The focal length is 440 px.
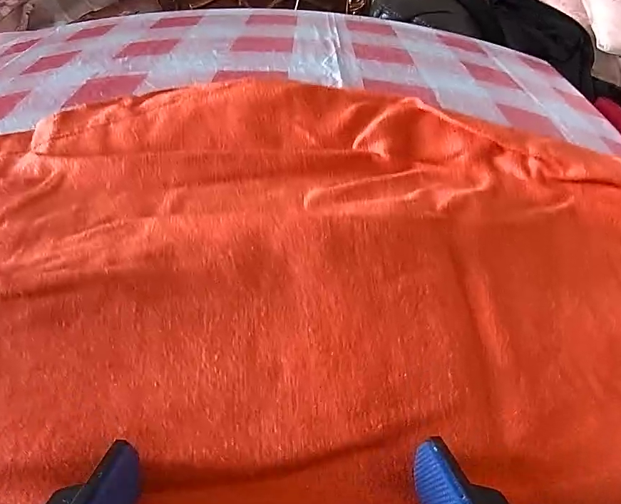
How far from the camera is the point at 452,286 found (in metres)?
0.154

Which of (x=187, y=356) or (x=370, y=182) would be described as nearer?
(x=187, y=356)

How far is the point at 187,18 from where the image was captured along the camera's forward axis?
0.482 m

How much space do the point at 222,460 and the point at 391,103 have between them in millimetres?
194

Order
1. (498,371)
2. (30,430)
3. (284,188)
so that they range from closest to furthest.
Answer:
(30,430) → (498,371) → (284,188)

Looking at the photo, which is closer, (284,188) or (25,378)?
(25,378)

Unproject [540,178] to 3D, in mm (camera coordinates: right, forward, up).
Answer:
(117, 204, 42)

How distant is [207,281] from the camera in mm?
150

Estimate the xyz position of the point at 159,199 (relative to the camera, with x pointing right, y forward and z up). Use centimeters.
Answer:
(-6.7, 19.0, 2.5)

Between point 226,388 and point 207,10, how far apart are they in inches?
21.42

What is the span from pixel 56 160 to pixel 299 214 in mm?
138

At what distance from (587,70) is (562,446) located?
75.2 centimetres

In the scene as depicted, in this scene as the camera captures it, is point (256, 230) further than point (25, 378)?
Yes

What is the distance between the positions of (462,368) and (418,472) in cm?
4.0

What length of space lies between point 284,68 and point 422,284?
254 mm

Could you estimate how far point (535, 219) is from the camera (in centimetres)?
18.3

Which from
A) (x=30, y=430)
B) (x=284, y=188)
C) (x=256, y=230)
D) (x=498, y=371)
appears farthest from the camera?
(x=284, y=188)

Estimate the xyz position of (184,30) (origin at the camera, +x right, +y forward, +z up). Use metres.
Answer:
(-0.133, 0.438, 0.255)

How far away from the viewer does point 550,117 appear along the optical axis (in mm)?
343

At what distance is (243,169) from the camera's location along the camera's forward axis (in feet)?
0.673

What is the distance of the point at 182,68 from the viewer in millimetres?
339

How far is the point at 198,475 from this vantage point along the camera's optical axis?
107mm

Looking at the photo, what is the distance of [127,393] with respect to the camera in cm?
12.2
